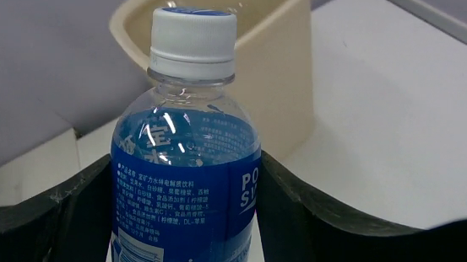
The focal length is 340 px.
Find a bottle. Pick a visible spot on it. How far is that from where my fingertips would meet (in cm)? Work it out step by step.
Where the fingertips would meet: at (186, 159), depth ≈ 14.9 cm
Bottle: at (186, 149), depth ≈ 11.2 cm
Forward = object depth − fingertip depth = 11.2 − 14.9 = -3.7 cm
Right of the fingertips ≈ 0.1 cm
Down from the fingertips ≈ -0.8 cm
Straight-line distance = √(forward² + right² + down²) = √((-3.7)² + 0.1² + (-0.8)²) = 3.8 cm
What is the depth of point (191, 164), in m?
0.109
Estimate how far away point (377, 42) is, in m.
0.598
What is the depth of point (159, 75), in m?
0.126
